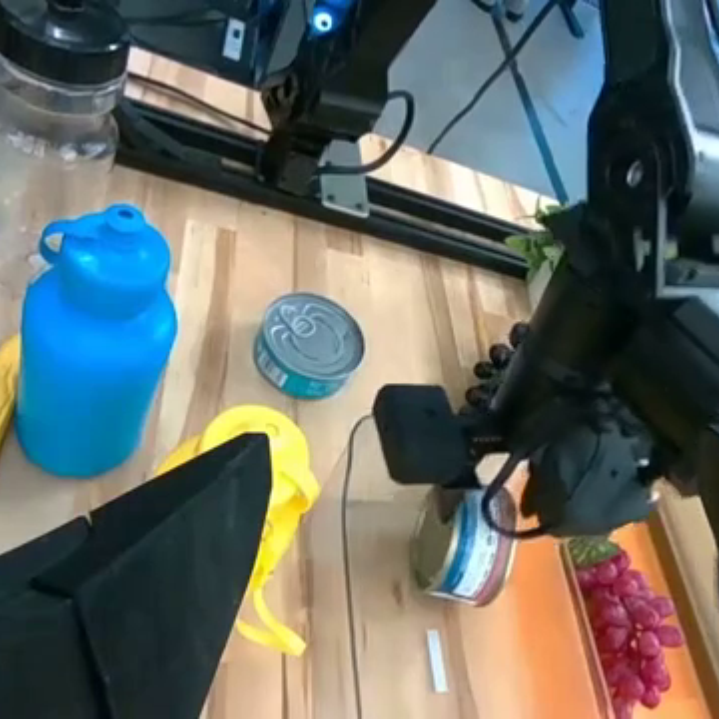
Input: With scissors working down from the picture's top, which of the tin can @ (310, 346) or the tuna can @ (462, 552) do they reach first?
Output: the tin can
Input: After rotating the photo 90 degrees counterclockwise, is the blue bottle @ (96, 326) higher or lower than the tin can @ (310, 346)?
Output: lower
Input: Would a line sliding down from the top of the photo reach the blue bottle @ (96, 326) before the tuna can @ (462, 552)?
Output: yes
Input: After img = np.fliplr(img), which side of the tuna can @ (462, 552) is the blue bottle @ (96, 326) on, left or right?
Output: right
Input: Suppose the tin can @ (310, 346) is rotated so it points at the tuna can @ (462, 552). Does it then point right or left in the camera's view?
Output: right
